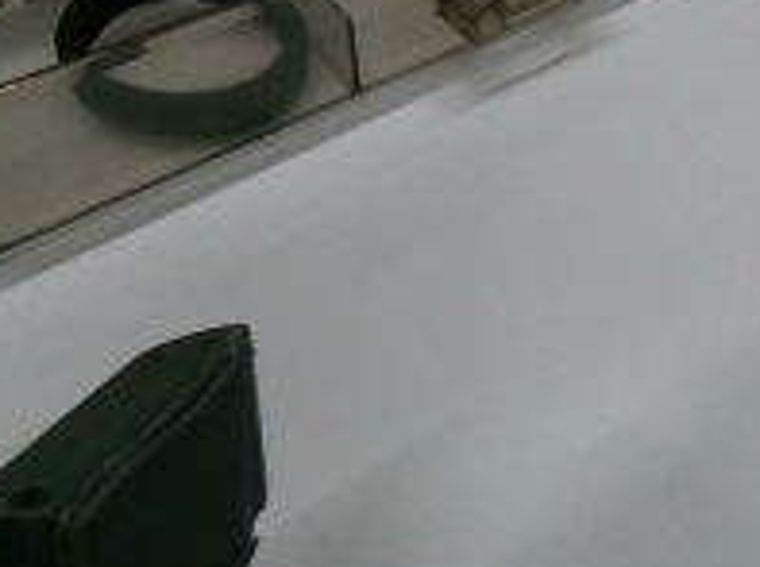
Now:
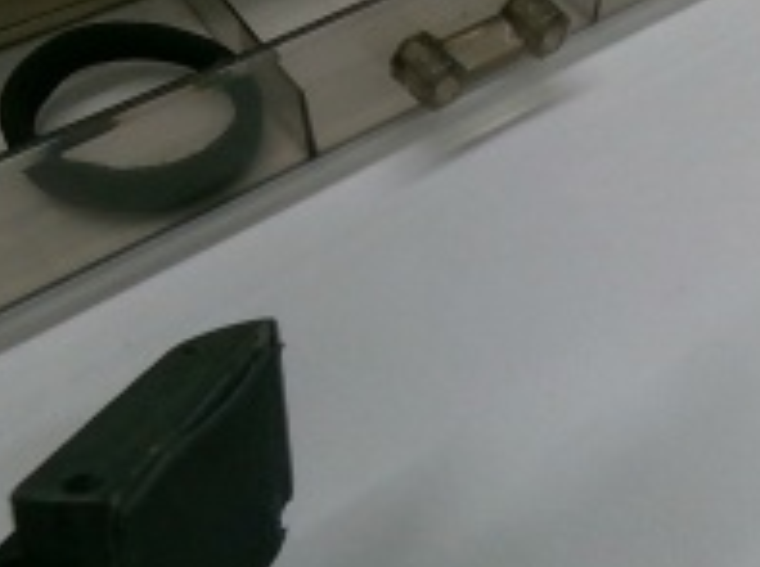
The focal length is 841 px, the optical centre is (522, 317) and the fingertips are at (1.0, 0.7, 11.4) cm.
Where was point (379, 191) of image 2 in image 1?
[419, 126]
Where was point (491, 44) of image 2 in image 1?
out of view
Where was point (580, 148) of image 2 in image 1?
[615, 90]
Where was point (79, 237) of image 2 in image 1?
[133, 157]
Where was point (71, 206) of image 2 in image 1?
[125, 126]
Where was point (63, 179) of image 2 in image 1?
[117, 98]
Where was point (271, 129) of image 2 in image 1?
[317, 63]
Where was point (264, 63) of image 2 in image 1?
out of view
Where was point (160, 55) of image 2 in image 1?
out of view
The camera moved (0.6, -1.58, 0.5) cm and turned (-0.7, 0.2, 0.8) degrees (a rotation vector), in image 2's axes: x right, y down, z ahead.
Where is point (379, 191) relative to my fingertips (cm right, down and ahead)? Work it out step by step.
Match in image 1: (419, 126)
Lens distortion: small
With the camera's turn undone = (419, 126) rotated by (0.7, -0.2, -0.8) degrees = (413, 117)
Disparity in y = 117 - 191 = -74 px
Pixels from centre = 117 - 317 = -200 px
Depth = (focal length * move down - pixels from centre * move ahead) / disparity = (841 * (-1.58) - (-200) * 0.5) / (-74) = (-1328.78 - (-100)) / (-74) = -1228.78 / (-74) = 16.6 cm
Right of the camera = (x - centre x) * depth / focal length = (379 - 522) * 16.6 / 841 = -2.8 cm
Down from the camera = (y - centre y) * depth / focal length = (191 - 317) * 16.6 / 841 = -2.5 cm
Offset = (right, down, depth) - fingertips = (-2.8, -2.5, 16.6) - (1.0, 0.7, 11.4) = (-3.8, -3.2, 5.2) cm
Between the fingers? no
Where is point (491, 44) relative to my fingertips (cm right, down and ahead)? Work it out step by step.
Match in image 1: out of view, so can't triangulate
Depth ≈ 16.1 cm
Right of the camera = (x - centre x) * depth / focal length = (491 - 522) * 16.1 / 841 = -0.6 cm
Down from the camera = (y - centre y) * depth / focal length = (44 - 317) * 16.1 / 841 = -5.2 cm
Offset = (right, down, depth) - fingertips = (-0.6, -5.2, 16.1) - (1.0, 0.7, 11.4) = (-1.6, -5.9, 4.7) cm
Between the fingers? no
